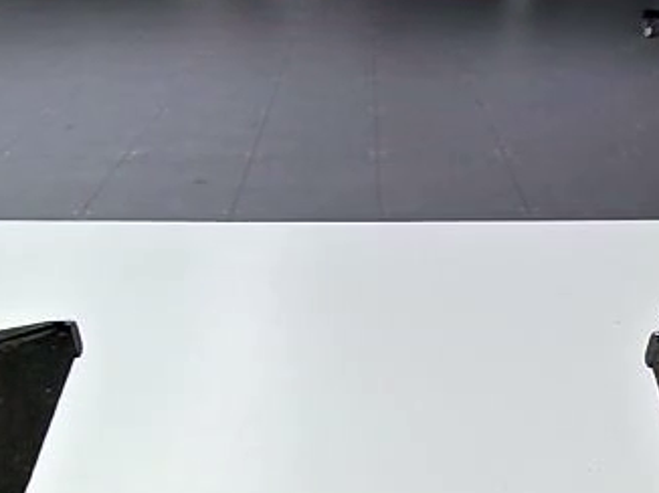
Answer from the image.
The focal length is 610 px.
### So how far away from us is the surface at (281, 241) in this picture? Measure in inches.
18.5 inches.

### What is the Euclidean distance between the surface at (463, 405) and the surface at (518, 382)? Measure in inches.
1.5 inches.

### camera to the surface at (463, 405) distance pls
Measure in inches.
12.6 inches.

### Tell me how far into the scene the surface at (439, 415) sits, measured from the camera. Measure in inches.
12.4 inches.

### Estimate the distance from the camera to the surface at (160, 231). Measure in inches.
19.4 inches.

